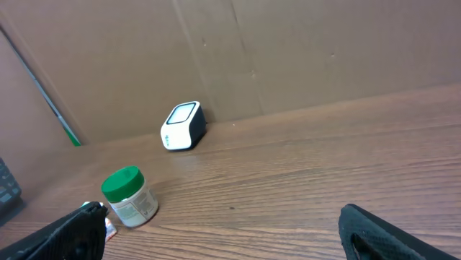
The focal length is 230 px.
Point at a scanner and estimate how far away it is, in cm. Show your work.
Pixel: (182, 126)
Endpoints: (160, 131), (206, 122)
Size in pixels = √((206 - 160)² + (131 - 122)²) = 47 px
True size ≈ 12.7 cm
Depth = focal length · true size / size in pixels = 230 · 12.7 / 47 = 62.1 cm
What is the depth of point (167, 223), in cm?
38.0
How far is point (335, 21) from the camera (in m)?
0.494
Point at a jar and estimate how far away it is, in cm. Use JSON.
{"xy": [130, 196], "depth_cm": 37.1}
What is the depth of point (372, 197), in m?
0.298
